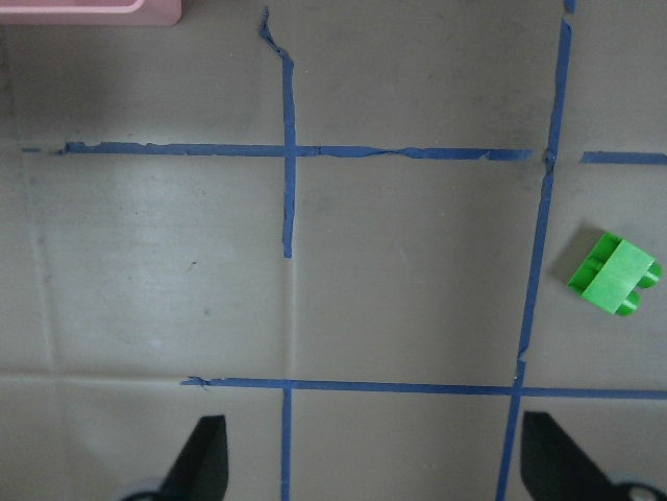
Which sits closer to the camera, the point at [306, 168] or the point at [243, 464], in this frame?
Answer:
Of the point at [306, 168] and the point at [243, 464], the shallower in depth is the point at [306, 168].
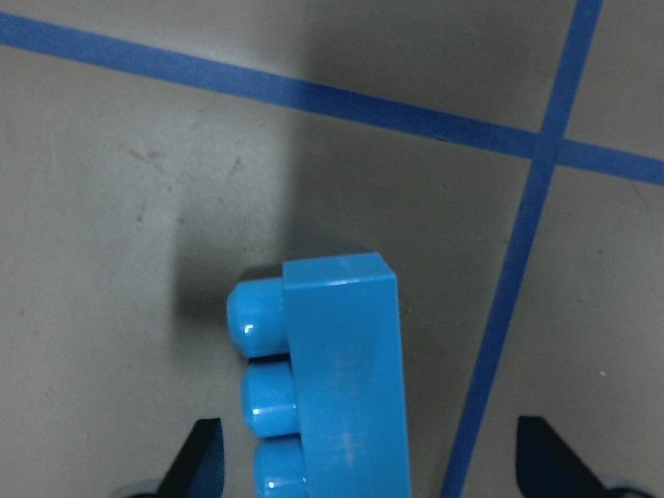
Which sits closer to the camera, the point at [259, 465] or the point at [516, 389], in this frame?
Answer:
Of the point at [259, 465] and the point at [516, 389], the shallower in depth is the point at [259, 465].
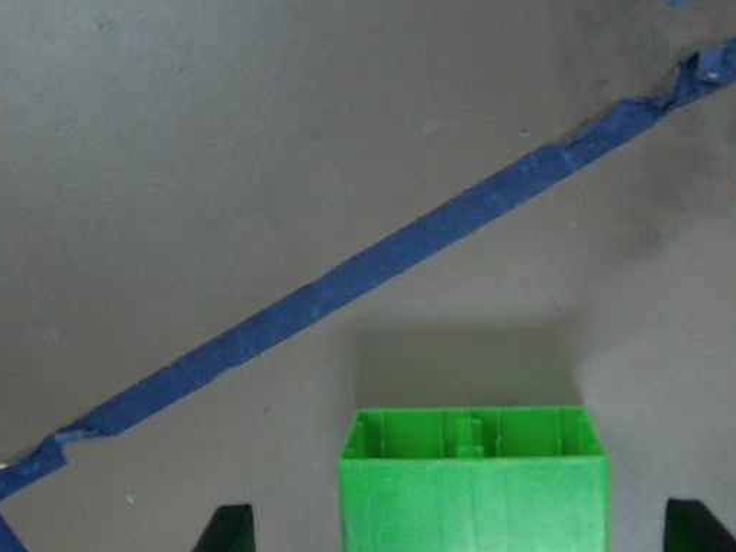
Which sits closer to the camera, the point at [570, 499] or the point at [193, 115], in this frame?
Answer:
Of the point at [570, 499] and the point at [193, 115], the shallower in depth is the point at [570, 499].
